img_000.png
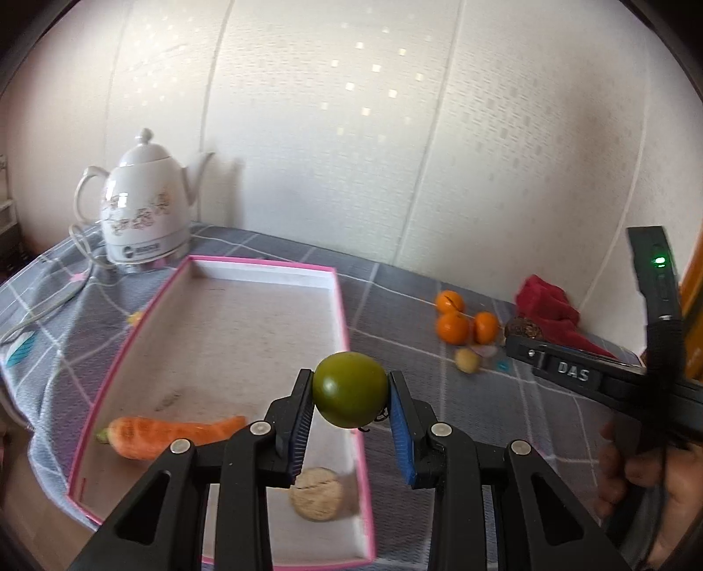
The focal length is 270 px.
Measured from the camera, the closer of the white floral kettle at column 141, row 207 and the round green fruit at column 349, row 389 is the round green fruit.
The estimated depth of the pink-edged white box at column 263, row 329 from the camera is 26.0 centimetres.
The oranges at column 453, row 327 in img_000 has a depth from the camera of 29.1 centimetres.
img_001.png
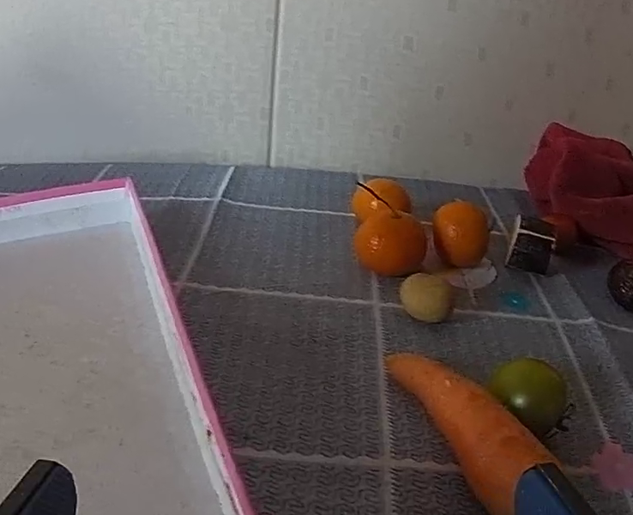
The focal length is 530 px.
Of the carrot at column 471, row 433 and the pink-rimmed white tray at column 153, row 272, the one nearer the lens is the carrot.
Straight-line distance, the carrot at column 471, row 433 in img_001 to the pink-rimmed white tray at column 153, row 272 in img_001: 16.4 centimetres.
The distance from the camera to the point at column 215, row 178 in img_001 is 40.3 centimetres.
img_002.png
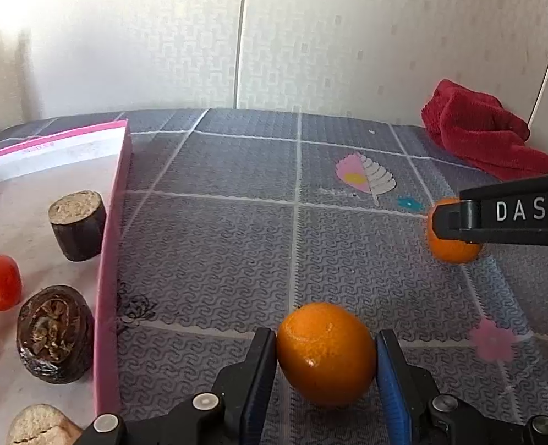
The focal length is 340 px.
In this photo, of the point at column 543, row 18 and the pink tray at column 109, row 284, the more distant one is the point at column 543, row 18.
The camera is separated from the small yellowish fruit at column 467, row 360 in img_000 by 25.8 centimetres.
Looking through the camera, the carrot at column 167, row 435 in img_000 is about 12.6 centimetres away.
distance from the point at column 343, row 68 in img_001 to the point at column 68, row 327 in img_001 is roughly 29.1 centimetres
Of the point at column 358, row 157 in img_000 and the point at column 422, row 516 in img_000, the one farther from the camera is the point at column 358, row 157 in img_000.
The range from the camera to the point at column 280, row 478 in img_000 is 6.5 centimetres.
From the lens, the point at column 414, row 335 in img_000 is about 30.2 centimetres away.
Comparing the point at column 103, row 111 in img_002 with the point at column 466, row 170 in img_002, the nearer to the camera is the point at column 466, row 170 in img_002.
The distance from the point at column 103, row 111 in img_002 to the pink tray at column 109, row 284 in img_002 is 32.7 centimetres.
